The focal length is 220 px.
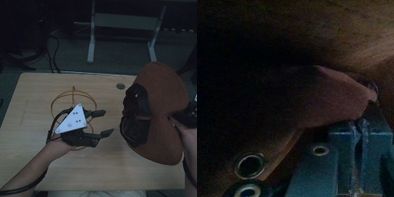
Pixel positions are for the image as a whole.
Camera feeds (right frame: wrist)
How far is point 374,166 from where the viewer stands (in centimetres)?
7.8

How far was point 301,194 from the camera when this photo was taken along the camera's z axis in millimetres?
55

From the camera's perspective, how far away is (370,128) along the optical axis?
80 mm

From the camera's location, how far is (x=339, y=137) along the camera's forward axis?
0.079 m

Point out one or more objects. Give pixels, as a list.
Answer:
- metal eyelet [249,165]

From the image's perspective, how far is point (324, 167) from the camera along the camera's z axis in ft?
0.212
